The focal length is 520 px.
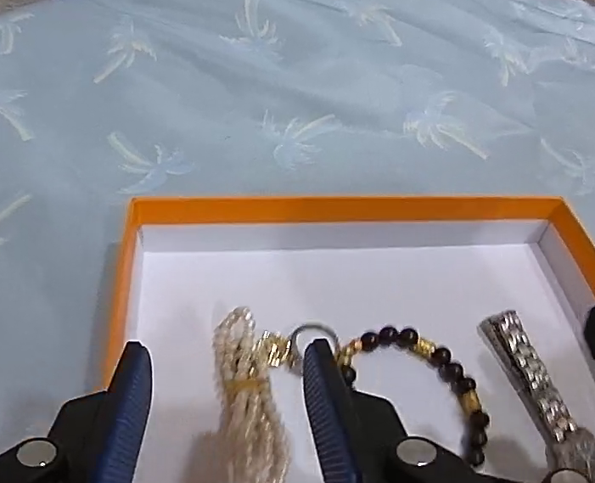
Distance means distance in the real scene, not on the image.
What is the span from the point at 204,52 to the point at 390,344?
0.210m

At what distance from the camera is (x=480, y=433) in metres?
0.176

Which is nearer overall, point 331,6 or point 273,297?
point 273,297

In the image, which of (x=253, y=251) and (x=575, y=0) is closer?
(x=253, y=251)

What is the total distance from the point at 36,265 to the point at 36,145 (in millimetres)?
83

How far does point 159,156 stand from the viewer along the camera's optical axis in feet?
0.878

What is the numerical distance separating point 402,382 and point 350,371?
23 millimetres

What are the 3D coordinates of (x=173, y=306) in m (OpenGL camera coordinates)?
(-0.049, -0.026, -0.205)

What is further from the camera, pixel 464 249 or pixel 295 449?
pixel 464 249

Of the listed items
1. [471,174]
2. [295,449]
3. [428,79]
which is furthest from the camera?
[428,79]

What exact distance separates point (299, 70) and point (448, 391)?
0.205 m

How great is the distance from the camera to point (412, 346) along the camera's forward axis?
0.203m

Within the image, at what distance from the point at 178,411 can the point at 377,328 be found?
86 millimetres

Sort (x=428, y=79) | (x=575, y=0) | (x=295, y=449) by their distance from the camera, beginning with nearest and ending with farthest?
(x=295, y=449) < (x=428, y=79) < (x=575, y=0)

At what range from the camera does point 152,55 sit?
0.995 ft

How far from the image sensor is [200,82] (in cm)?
29.7

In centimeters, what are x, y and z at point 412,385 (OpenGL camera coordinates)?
(4.5, -5.5, -19.3)

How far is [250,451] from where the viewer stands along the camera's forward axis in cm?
16.2

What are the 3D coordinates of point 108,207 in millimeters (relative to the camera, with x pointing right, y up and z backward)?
(-90, 16, -238)

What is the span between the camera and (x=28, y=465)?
7.0 cm

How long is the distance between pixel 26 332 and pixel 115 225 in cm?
6.8

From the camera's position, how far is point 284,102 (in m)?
0.296

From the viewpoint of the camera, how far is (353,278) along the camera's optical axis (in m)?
0.227
